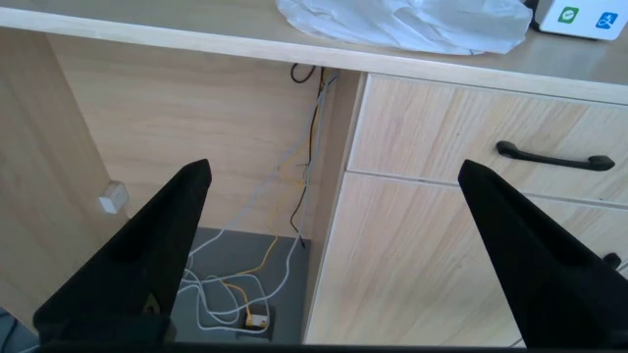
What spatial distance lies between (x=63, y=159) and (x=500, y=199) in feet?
3.683

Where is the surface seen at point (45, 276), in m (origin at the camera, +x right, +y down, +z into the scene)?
(-0.767, 0.274, 0.943)

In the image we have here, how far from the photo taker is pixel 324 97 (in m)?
0.863

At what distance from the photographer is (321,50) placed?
0.303 meters

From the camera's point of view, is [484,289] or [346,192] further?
[484,289]

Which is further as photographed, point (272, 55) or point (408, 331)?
point (408, 331)

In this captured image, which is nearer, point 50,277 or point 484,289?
point 484,289

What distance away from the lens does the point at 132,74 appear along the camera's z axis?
0.876 meters

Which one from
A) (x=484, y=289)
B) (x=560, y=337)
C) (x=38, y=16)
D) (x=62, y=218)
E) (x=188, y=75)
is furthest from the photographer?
(x=62, y=218)

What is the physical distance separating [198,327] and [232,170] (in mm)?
515

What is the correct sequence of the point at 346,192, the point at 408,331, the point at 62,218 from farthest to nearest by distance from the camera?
the point at 62,218 > the point at 408,331 > the point at 346,192

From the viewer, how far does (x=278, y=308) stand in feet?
3.602

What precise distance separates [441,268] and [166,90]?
81.6cm

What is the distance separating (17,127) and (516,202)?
103.3cm

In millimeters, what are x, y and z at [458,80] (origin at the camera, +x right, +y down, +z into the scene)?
(141, -96, 316)

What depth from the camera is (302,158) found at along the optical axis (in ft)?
3.317

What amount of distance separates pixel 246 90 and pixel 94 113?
1.546 ft

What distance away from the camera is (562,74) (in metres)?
0.318

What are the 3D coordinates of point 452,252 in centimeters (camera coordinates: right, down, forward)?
(21.9, 11.2, 51.1)

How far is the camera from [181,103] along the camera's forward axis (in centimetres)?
92.8

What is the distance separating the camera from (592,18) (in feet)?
1.319

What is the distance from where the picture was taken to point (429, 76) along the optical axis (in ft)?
1.034

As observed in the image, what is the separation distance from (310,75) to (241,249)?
698 mm
